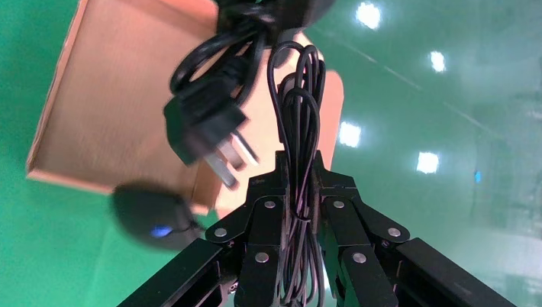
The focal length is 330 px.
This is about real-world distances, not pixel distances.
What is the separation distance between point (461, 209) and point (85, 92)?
2.759ft

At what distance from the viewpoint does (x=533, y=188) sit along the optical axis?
3.613ft

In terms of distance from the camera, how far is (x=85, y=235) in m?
0.35

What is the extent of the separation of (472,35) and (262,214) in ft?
3.30

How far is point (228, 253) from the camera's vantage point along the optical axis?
9.8cm

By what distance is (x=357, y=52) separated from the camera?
0.61 metres

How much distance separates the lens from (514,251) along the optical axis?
99.1cm

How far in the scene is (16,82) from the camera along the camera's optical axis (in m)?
0.33

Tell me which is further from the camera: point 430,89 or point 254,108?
point 430,89

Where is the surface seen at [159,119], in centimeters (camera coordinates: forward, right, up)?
(39.9, -13.2, 4.0)

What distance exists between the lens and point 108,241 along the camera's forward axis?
1.199 feet

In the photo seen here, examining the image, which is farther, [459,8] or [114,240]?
[459,8]

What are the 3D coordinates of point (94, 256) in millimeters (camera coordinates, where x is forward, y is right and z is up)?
(357, -189, -110)

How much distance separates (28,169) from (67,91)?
9.0 cm

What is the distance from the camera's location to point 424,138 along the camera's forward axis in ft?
2.39

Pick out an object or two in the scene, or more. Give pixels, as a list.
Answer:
- thin looped cable (301, 164)

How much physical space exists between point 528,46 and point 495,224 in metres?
0.64

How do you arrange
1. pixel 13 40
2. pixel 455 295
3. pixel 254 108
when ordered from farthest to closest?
pixel 254 108, pixel 13 40, pixel 455 295
